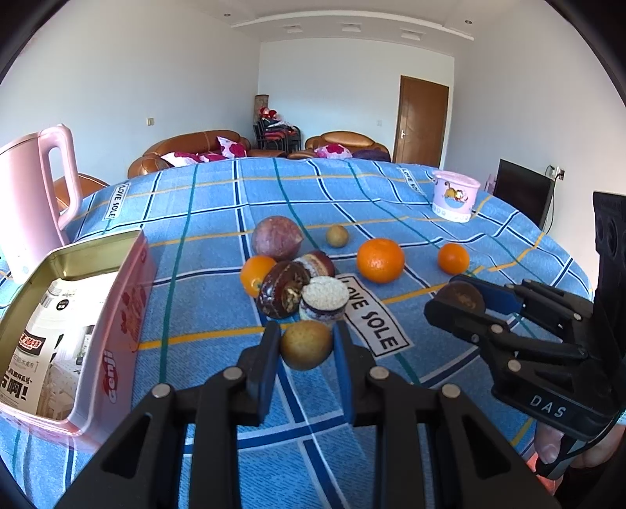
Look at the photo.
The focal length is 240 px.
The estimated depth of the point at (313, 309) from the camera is 15cm.
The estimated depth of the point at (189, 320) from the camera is 17cm.
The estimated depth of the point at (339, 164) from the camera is 47cm.
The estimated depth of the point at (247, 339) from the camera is 16cm.
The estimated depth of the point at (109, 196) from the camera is 32cm.
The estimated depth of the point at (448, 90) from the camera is 277cm.
